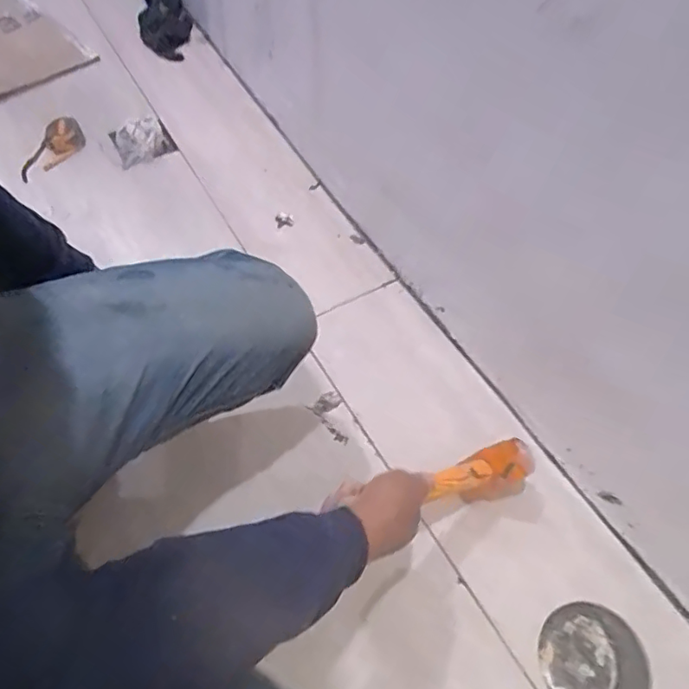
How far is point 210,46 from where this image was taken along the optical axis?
50.77 inches

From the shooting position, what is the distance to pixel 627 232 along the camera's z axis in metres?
0.56

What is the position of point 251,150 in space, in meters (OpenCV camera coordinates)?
(-0.184, -0.385, 1.103)

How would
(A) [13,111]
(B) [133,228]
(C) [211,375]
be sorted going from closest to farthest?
(C) [211,375], (B) [133,228], (A) [13,111]

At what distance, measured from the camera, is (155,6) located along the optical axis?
130.9cm

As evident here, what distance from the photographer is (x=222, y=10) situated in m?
1.14

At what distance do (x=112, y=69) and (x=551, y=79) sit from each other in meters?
1.09

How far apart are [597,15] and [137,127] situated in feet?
3.04

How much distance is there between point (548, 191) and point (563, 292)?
0.12 m

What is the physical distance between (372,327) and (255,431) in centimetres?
26.0

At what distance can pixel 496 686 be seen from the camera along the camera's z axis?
635 mm

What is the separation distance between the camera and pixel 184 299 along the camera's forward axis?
51.1 centimetres

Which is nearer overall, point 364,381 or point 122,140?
point 364,381

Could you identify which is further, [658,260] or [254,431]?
[254,431]

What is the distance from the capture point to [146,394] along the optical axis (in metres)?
0.47

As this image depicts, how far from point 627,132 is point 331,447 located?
0.51m

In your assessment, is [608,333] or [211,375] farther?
[608,333]

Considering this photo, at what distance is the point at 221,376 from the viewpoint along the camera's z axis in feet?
1.70

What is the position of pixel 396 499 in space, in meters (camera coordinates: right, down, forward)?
(0.051, 0.150, 0.545)

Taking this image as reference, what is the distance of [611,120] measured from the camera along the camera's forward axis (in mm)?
486

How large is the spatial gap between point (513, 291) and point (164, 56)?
0.99 metres

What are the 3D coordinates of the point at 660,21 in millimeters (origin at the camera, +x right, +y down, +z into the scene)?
(196, -201, 348)

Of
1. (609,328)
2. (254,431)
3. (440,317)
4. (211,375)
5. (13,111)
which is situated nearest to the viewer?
(211,375)
